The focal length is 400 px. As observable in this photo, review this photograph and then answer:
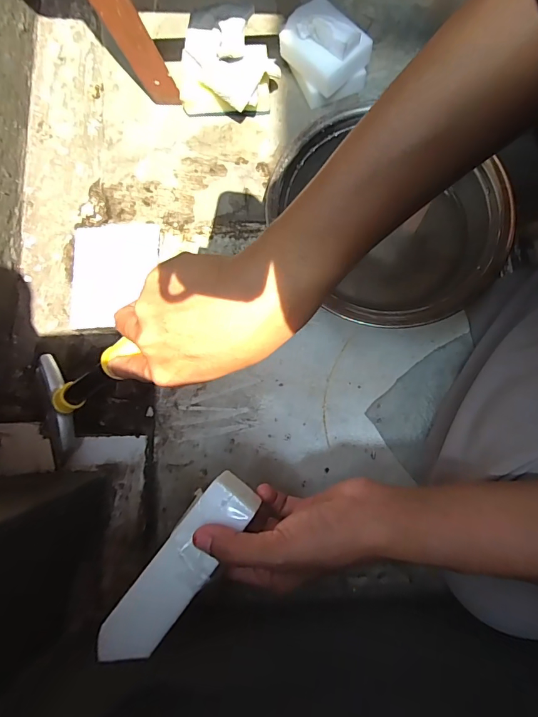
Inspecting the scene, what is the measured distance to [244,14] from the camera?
0.385 metres

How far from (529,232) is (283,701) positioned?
1.564 feet

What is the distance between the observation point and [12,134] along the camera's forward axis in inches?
19.37

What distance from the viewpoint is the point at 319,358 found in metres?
0.429

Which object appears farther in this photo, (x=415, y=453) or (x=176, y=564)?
(x=415, y=453)

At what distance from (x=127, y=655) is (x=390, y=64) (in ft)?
2.015

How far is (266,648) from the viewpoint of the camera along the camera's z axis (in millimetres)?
336

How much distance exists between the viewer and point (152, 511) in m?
0.437

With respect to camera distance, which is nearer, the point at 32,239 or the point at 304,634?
the point at 304,634

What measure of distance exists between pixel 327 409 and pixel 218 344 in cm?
22.1

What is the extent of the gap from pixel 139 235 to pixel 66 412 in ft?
0.667

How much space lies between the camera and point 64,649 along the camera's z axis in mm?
344

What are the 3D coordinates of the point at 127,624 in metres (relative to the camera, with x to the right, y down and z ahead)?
(-0.086, 0.166, 0.296)

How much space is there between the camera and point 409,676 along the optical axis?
12.39 inches

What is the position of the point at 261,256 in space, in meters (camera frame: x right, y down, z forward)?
(-0.003, -0.056, 0.211)

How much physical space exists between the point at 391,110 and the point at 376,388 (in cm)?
29.1

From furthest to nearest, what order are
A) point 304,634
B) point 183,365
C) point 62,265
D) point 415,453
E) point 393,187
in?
point 62,265 → point 415,453 → point 304,634 → point 183,365 → point 393,187

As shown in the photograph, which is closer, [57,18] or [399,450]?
[399,450]

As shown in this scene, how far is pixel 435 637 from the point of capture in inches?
13.49

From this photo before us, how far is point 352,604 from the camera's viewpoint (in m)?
0.372

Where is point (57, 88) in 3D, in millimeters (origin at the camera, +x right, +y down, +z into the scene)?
(-266, -350, 516)

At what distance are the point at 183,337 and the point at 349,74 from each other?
1.245 feet

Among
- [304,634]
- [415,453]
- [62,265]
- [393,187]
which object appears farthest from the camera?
[62,265]
